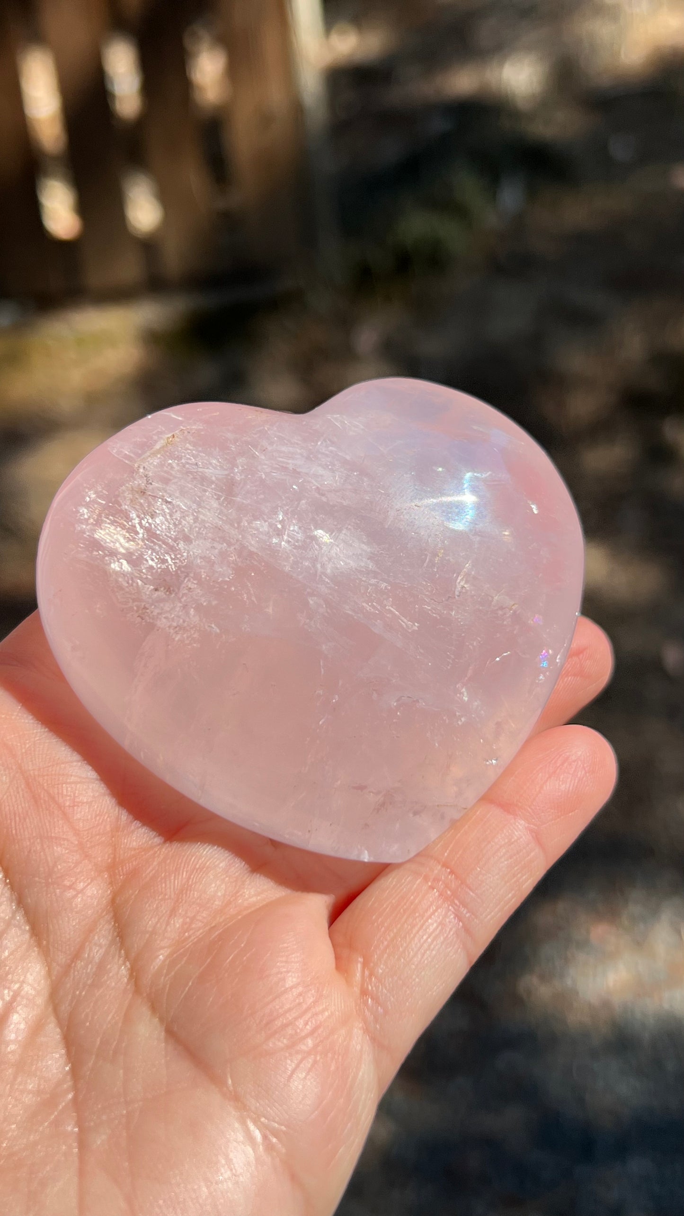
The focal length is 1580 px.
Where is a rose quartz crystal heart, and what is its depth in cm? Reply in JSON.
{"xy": [319, 606], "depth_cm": 21.7}
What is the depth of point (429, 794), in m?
0.22
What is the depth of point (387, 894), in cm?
21.9
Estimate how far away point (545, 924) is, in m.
0.28
